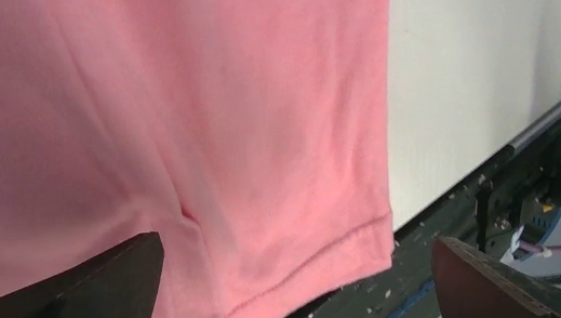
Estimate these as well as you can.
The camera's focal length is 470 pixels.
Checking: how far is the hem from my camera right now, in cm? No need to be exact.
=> 22
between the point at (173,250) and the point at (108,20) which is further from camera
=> point at (173,250)
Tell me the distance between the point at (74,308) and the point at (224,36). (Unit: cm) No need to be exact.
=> 10
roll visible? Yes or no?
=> No.
